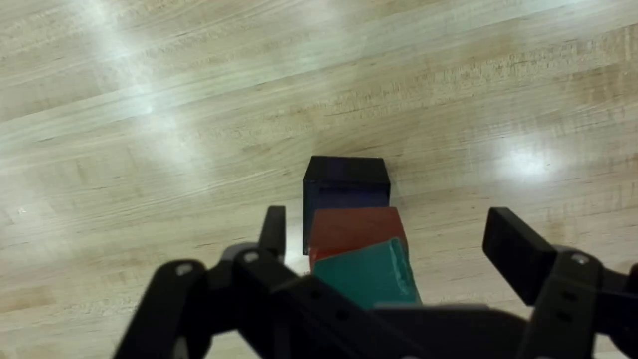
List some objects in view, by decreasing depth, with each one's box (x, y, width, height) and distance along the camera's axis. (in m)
1. dark blue block: [303, 156, 87, 98]; 0.274 m
2. teal block: [313, 238, 108, 71]; 0.151 m

